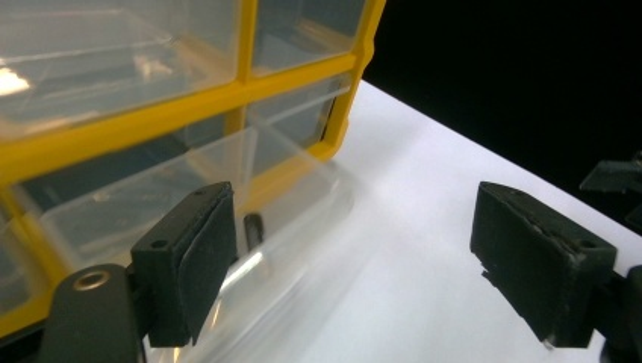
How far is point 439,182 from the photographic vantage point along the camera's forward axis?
14.93 inches

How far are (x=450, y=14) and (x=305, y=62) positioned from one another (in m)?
0.72

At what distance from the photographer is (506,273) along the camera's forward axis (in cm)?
8.5

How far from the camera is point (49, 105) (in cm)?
12.8

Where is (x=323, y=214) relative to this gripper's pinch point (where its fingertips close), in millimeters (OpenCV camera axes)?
(-8, 8, 46)

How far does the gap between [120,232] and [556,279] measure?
0.582 ft

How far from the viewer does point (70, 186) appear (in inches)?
5.77

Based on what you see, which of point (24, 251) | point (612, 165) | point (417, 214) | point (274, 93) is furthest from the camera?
point (417, 214)

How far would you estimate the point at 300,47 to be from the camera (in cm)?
22.2

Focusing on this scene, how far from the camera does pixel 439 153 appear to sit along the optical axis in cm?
42.4

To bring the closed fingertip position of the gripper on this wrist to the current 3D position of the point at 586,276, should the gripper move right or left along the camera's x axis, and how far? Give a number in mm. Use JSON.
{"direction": "right", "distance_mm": 44}

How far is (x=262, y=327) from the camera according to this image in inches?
8.41

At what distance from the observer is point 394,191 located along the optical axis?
347 millimetres

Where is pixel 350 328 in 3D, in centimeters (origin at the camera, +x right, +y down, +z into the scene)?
(2.1, 10.3, 22.8)

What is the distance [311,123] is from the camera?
30.2 cm

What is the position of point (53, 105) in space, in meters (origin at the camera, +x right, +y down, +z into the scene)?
(-0.106, -0.031, 0.129)

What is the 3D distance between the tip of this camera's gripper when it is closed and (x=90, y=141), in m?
0.11

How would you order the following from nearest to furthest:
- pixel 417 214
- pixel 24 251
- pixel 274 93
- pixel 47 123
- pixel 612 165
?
pixel 47 123 → pixel 24 251 → pixel 274 93 → pixel 612 165 → pixel 417 214

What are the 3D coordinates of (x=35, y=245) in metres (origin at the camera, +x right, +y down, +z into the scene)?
(-0.132, 0.030, 0.150)

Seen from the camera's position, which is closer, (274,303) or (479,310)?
(274,303)

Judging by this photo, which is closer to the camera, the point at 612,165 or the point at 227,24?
the point at 227,24

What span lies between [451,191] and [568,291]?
1.052 feet

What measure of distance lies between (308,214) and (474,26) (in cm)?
81.6

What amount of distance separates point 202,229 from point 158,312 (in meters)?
0.02

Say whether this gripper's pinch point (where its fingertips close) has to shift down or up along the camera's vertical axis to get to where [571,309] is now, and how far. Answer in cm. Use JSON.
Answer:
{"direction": "down", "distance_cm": 1.9}

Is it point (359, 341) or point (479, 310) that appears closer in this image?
point (359, 341)

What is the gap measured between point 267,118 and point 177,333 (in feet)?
0.56
